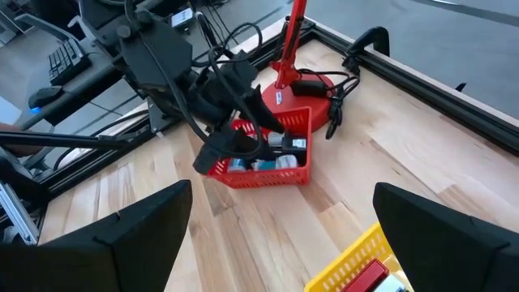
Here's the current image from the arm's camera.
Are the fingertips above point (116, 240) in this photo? yes
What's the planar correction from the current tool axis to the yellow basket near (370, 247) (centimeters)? 9.8 right, 12.7 down
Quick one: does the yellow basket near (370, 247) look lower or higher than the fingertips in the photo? lower
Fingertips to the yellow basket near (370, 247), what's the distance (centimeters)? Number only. 19.4
